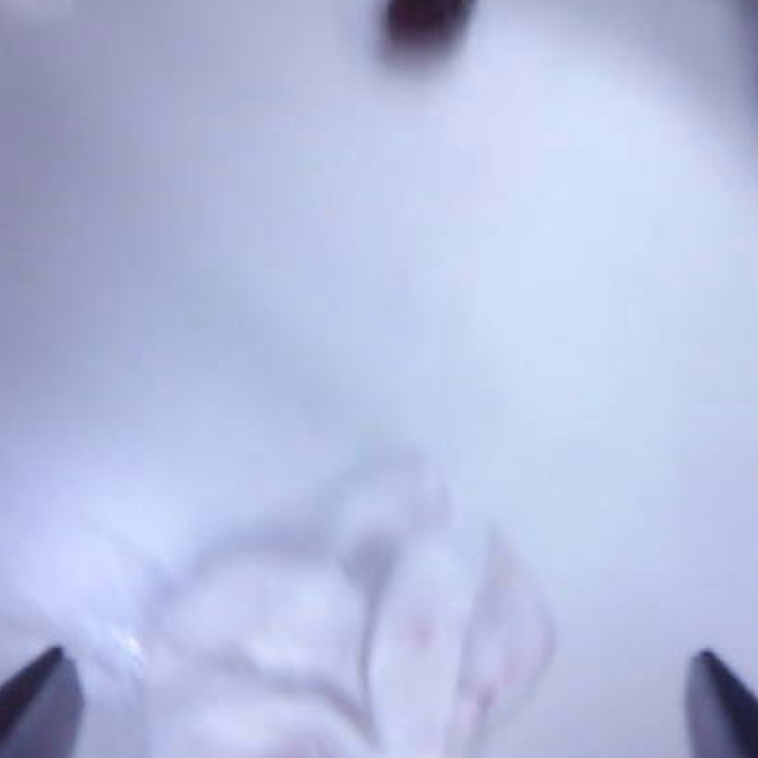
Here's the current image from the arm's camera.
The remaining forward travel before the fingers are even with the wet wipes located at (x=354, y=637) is 8 centimetres.
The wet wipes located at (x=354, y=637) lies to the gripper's left.
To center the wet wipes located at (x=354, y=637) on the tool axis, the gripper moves 2 centimetres to the left and 9 centimetres down.
